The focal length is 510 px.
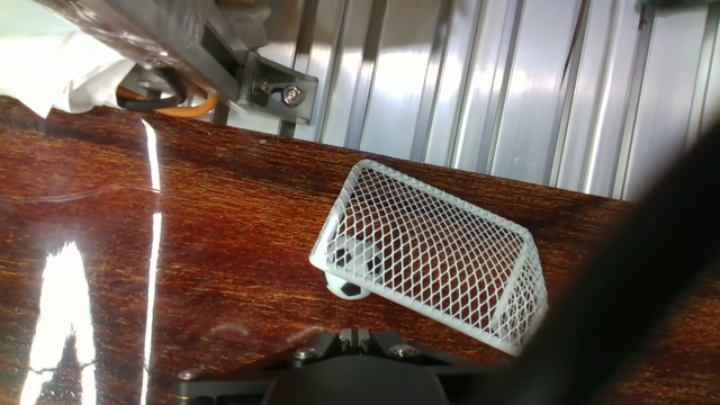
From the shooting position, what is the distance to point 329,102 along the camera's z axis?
0.302m

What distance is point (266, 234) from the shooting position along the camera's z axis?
11.70 inches

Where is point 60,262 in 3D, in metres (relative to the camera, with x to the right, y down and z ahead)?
(-0.175, 0.037, 0.294)

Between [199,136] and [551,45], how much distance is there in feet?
0.709

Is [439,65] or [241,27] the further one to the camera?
[439,65]

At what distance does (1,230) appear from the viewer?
294 millimetres

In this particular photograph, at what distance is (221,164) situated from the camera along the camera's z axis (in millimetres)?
297

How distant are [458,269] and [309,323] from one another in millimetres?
92

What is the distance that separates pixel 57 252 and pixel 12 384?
0.264ft

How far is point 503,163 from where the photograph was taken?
30.3 cm

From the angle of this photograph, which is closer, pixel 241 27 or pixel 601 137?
pixel 241 27

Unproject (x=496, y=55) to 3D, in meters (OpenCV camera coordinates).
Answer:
(0.080, -0.085, 0.305)

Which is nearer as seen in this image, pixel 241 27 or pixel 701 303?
pixel 241 27

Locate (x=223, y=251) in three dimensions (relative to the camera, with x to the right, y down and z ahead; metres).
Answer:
(-0.082, 0.031, 0.296)

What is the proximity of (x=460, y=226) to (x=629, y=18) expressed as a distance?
162 mm

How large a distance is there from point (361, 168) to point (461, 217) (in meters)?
0.066

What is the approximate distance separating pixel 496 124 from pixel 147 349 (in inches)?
9.54

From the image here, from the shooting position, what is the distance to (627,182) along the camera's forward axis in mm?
305

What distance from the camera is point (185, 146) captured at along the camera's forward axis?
296 mm

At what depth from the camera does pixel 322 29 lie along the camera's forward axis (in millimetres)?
303

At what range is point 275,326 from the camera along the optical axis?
29.7 centimetres
